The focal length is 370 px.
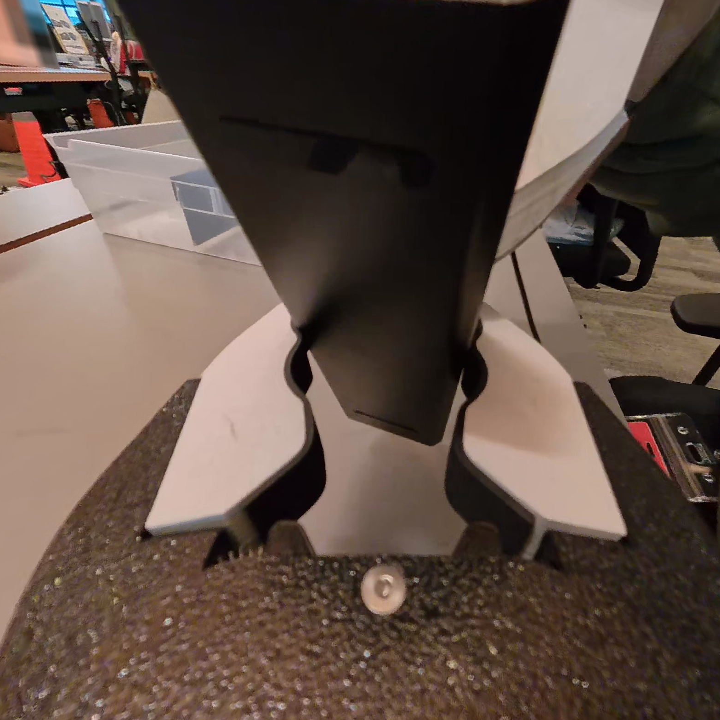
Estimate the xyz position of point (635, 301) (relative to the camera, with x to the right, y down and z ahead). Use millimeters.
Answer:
(1422, -304, 1780)

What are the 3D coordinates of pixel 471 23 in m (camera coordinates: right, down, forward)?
(0.010, -0.031, 0.031)

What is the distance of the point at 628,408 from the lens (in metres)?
0.32

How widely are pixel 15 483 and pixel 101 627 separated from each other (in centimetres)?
20.3

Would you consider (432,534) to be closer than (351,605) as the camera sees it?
No

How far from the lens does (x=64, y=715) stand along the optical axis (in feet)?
0.14

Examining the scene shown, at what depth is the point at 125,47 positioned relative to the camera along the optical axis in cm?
309.2

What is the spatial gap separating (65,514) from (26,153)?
359.8cm

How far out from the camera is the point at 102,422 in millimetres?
233

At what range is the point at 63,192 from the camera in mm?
567

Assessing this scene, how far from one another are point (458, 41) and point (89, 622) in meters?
0.08

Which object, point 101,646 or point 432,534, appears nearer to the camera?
point 101,646

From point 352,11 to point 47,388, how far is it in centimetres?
30.0

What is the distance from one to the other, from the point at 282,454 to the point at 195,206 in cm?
37.6

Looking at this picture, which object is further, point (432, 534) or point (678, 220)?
point (678, 220)

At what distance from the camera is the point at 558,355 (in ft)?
0.94

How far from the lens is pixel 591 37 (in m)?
0.09

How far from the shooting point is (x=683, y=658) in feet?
0.15

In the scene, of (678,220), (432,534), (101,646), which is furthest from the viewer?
(678,220)

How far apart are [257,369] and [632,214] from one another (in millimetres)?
1273

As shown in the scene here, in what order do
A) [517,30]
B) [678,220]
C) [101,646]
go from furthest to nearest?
[678,220] > [101,646] > [517,30]

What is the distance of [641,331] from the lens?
1.56 metres

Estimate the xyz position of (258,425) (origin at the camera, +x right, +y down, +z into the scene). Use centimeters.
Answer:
(-2.1, 1.3, 8.1)
